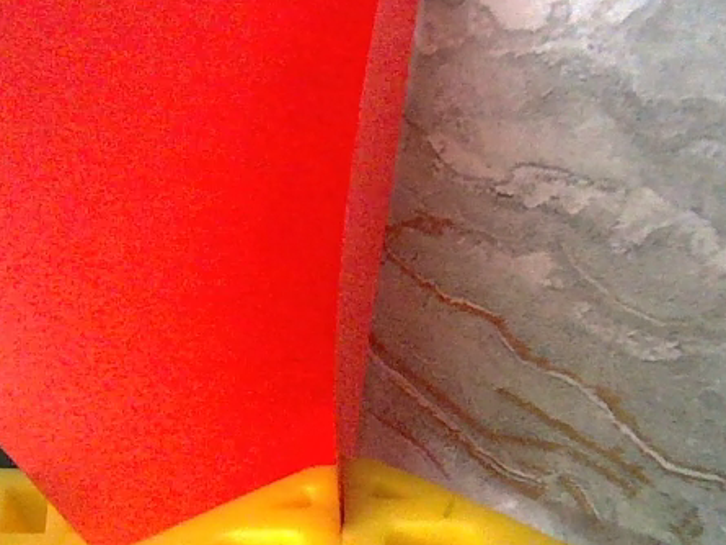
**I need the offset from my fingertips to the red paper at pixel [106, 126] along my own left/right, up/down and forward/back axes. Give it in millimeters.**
Head 32 millimetres to the left, 51 millimetres up and 15 millimetres forward.

